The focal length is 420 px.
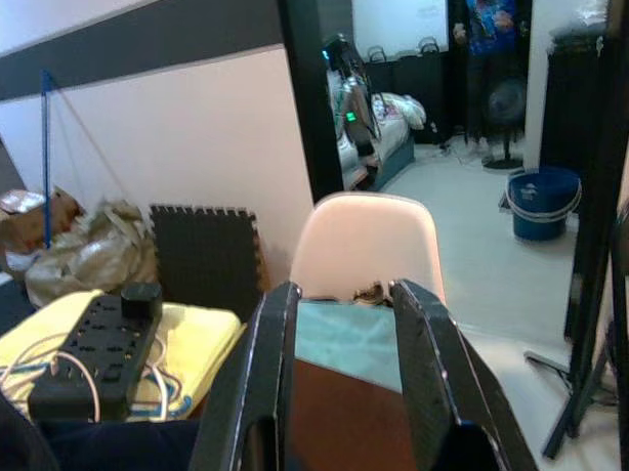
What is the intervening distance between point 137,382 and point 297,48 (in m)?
1.128

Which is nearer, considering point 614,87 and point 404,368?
point 404,368

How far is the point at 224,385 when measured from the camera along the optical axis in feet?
0.235

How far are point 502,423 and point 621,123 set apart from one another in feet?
3.574

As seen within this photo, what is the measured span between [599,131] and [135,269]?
1594 millimetres

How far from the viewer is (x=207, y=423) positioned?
69 millimetres

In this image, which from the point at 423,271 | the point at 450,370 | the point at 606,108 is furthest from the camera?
the point at 606,108

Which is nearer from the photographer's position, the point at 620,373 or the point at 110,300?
the point at 110,300

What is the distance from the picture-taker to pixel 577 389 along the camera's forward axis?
110.8 centimetres

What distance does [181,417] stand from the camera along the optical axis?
1.477 ft

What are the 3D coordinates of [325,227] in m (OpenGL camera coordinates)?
(0.022, 0.015, -0.779)

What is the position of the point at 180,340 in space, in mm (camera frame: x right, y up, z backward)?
(-173, -136, -545)

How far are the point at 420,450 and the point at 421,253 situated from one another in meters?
0.612

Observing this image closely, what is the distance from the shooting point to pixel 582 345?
1120 mm

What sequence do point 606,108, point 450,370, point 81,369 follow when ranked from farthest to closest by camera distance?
1. point 606,108
2. point 81,369
3. point 450,370

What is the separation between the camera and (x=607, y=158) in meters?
0.954

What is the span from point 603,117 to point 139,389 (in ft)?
3.555

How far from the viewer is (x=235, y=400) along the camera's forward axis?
67 millimetres

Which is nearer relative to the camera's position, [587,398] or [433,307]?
[433,307]

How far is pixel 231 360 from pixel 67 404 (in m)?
0.430

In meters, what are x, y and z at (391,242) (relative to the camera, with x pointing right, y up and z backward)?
(0.131, -0.011, -0.700)

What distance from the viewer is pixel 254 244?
1381 millimetres

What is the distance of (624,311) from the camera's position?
0.792m
